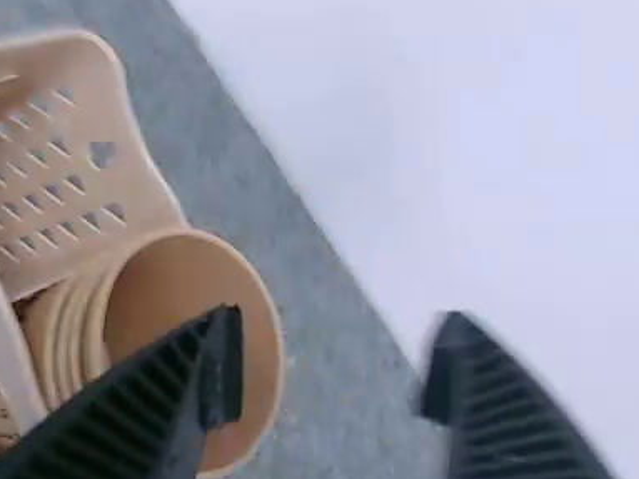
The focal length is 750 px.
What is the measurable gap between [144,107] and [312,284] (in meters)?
0.187

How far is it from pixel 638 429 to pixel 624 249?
181mm

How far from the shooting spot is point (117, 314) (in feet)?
0.892

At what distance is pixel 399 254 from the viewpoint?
0.584 meters

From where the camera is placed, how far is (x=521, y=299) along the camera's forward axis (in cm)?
56.5

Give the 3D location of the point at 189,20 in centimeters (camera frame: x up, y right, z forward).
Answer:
(15.4, -9.1, 51.9)

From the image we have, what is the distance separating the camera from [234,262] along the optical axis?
24.9 cm

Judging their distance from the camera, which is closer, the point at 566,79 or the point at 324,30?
the point at 566,79

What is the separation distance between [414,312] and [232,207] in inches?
7.36

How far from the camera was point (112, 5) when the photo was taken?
474 mm

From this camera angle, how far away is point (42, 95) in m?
0.282

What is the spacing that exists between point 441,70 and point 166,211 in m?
0.253

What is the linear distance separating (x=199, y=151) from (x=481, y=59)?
0.638 feet

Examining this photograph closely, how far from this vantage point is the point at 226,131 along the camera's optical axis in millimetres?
534

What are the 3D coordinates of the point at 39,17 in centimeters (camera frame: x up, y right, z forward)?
(12.9, -16.3, 42.9)

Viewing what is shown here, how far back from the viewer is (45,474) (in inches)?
3.52

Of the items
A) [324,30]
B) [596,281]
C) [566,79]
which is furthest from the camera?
[596,281]

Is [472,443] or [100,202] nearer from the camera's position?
[472,443]

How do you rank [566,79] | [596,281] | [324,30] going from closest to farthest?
[566,79], [324,30], [596,281]

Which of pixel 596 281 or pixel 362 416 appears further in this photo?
pixel 362 416

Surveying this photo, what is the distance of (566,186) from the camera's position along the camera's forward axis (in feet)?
1.596

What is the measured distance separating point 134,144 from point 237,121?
0.280m

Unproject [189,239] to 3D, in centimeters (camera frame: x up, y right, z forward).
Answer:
(0.0, -4.2, 24.1)
